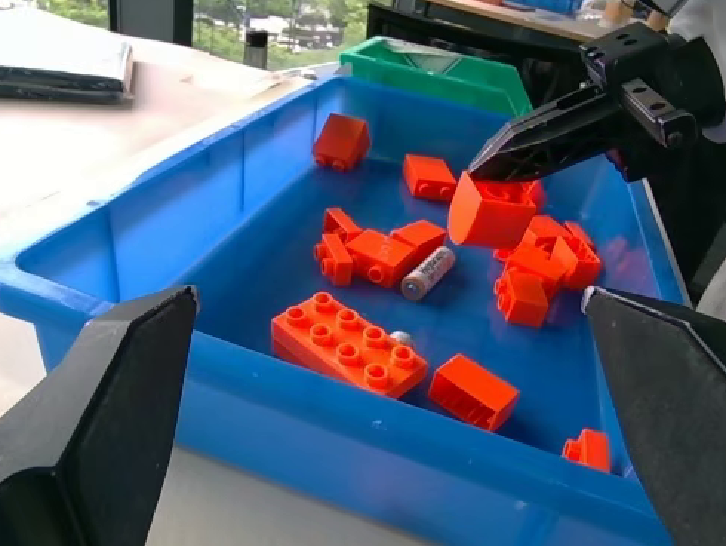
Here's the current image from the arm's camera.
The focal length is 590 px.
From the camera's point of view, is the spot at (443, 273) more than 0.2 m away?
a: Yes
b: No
a

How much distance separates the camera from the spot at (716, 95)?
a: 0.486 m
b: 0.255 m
b

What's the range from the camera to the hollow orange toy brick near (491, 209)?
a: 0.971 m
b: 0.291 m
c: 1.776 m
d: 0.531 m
b

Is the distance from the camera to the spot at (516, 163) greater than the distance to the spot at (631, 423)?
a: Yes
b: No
a

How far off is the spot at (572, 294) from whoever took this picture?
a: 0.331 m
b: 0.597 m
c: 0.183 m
a

